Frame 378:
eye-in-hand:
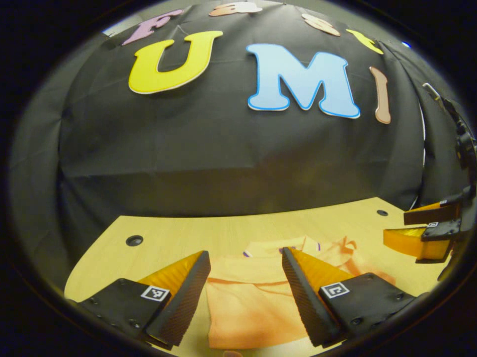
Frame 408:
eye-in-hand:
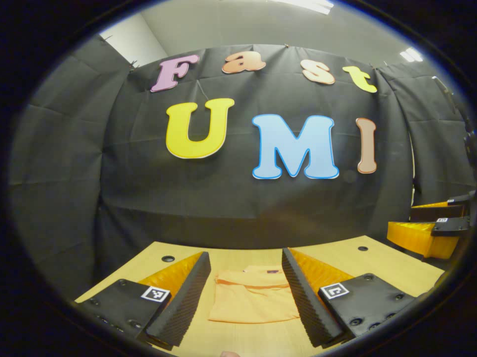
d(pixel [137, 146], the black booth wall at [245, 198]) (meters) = 0.666
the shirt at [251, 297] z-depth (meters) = 0.331
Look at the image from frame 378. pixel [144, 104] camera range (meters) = 0.396
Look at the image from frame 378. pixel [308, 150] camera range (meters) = 0.467
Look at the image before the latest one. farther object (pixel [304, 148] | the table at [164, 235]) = pixel [304, 148]
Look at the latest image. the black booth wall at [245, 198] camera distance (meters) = 0.683
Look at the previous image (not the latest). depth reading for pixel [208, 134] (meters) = 0.438
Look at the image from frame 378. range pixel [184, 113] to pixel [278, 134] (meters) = 0.291
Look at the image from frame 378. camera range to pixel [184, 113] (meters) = 0.416
